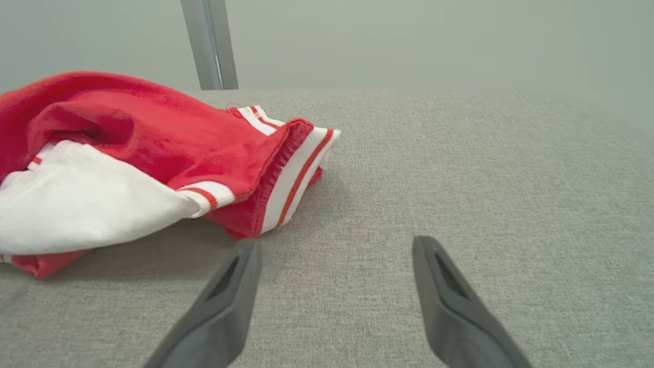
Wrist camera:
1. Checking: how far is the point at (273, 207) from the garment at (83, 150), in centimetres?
10.7
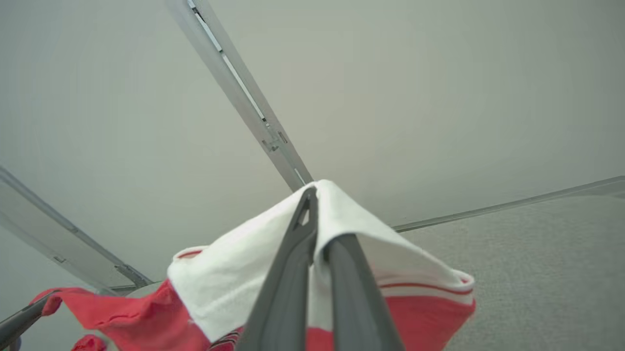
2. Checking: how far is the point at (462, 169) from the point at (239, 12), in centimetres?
60.8
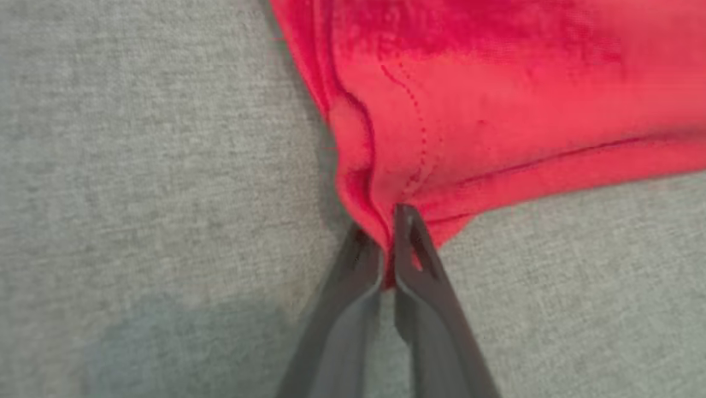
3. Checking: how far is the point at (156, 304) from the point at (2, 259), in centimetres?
3.0
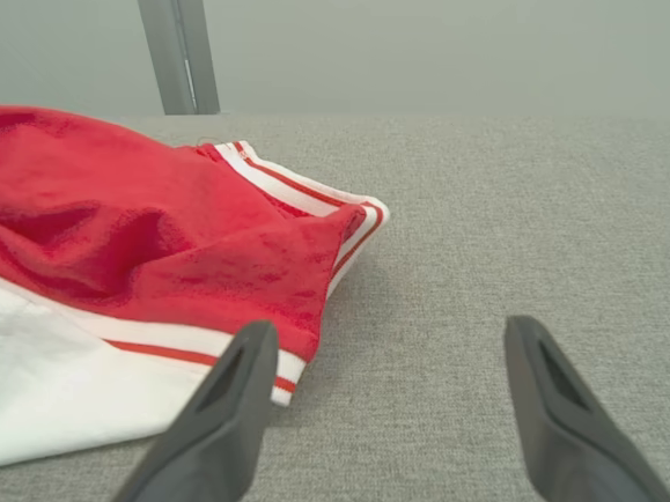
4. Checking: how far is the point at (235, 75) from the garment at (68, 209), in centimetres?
57.6
